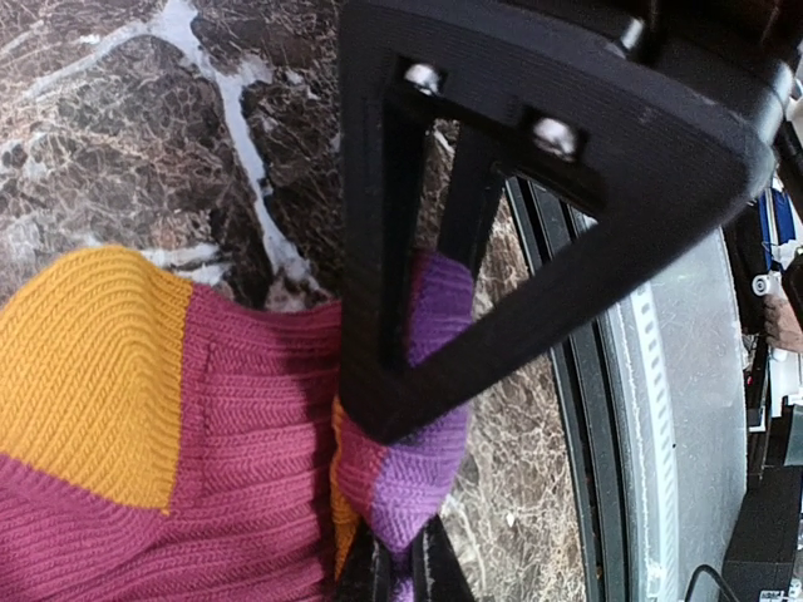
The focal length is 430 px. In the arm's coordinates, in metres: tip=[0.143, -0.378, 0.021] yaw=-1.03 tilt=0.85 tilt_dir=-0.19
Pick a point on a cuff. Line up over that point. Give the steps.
Cuff: pixel (419, 465)
Spot straight below the gripper: (373, 519)
Gap right in the picture ≈ -0.007 m (as if seen from straight overhead; perspective puts the point's pixel right of the landing spot)
Gap up in the picture ≈ 0.020 m
Picture right, in the arm's axes = (cos(yaw), sin(yaw)) = (cos(-1.03), sin(-1.03)) = (0.515, -0.857)
Picture up, in the arm's axes = (-sin(yaw), cos(yaw)) = (0.857, 0.515)
Move = gap right * picture right + gap up * picture up = -0.007 * (0.515, -0.857) + 0.020 * (0.857, 0.515) = (0.014, 0.016) m
Goal = tip + move = (0.143, -0.378) + (0.014, 0.016) = (0.157, -0.362) m
Length of the move = sqrt(0.014^2 + 0.016^2) = 0.021 m
Lined up to begin with (within 0.02 m)? 0.021 >= 0.02, so no
